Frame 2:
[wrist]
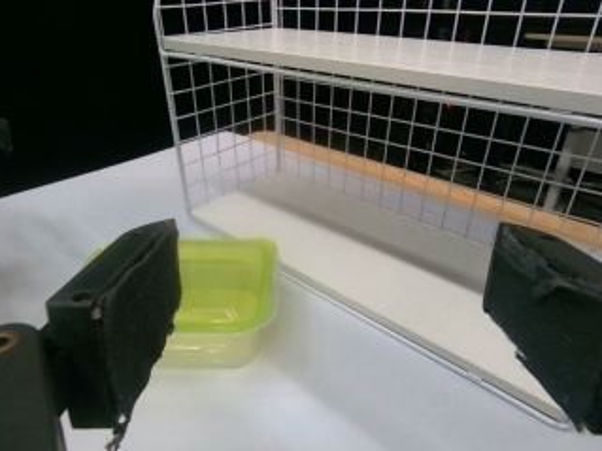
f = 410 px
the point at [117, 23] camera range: 71 cm
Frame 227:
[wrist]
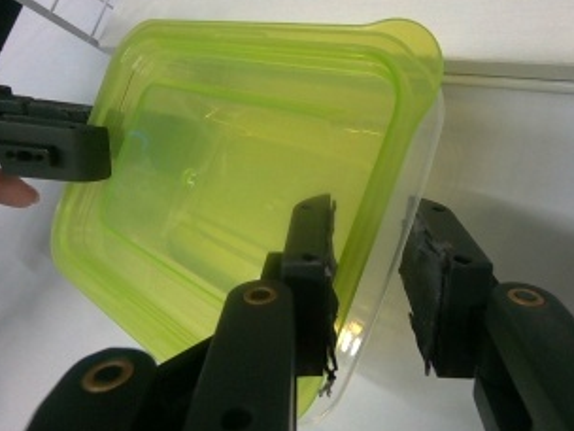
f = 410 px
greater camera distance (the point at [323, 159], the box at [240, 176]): the box at [240, 176]
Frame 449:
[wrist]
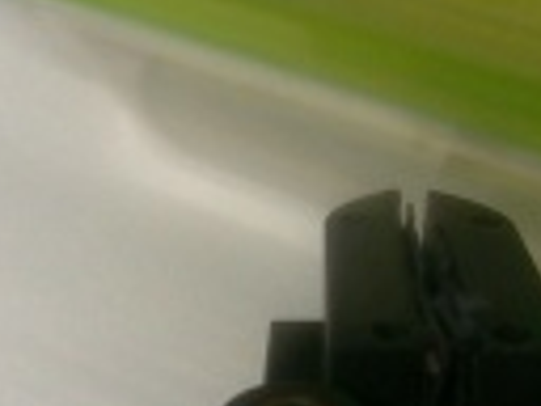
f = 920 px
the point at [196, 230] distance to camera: 14 cm
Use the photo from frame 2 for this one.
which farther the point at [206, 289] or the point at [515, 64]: the point at [206, 289]
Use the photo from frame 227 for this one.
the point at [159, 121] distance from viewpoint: 19 cm
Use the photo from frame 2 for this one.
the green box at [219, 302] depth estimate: 35 cm
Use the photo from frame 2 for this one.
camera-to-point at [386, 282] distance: 36 cm
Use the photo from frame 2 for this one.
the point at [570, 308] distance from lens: 7 cm
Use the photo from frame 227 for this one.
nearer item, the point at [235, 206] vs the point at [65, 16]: the point at [235, 206]
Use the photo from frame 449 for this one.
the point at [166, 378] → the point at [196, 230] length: 2 cm
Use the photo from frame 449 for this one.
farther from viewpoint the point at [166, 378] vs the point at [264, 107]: the point at [264, 107]
